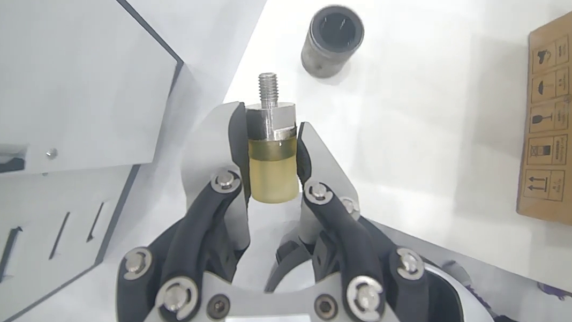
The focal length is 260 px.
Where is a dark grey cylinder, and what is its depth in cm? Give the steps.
Location: (336, 29)
Edge pixels: (309, 25), (349, 57)
Apparent span = sqrt((349 - 309)^2 + (57 - 25)^2) = 51 px
Actual span ≈ 4.7 cm
Distance from the camera = focal length * actual span / apparent span = 260 * 4.7 / 51 = 24.0 cm
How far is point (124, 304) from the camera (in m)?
0.06
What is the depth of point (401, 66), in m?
0.31
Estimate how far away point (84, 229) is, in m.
0.69
